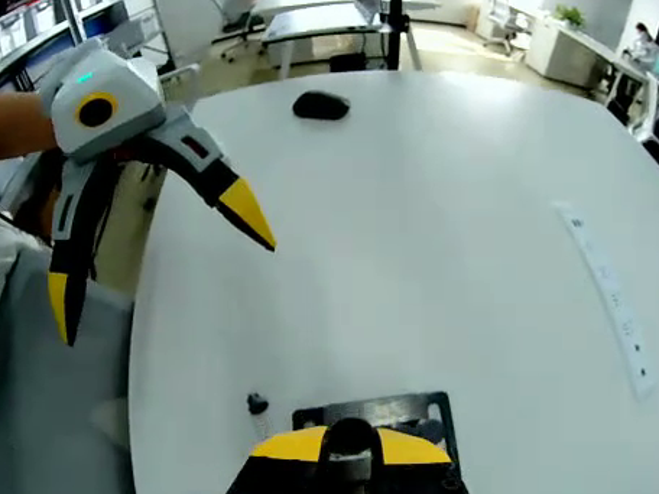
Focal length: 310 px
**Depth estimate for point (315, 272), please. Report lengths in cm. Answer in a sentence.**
The range from the camera to point (315, 272) is 31.8 cm.

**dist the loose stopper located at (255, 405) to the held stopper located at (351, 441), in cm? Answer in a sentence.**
distance from the loose stopper located at (255, 405) to the held stopper located at (351, 441) is roughly 15.7 cm

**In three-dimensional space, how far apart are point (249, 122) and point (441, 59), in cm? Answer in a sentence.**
The estimated distance from point (441, 59) to point (249, 122) is 301.2 cm.

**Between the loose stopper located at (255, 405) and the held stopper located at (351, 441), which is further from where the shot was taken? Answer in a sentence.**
Comparing the loose stopper located at (255, 405) and the held stopper located at (351, 441), the more distant object is the loose stopper.

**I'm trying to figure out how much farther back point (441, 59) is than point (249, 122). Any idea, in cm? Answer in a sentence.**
The distance from the camera to point (441, 59) exceeds that to point (249, 122) by 210.3 cm.

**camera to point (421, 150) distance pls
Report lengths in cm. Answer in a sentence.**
Along the camera's viewing axis, point (421, 150) is 43.0 cm out.

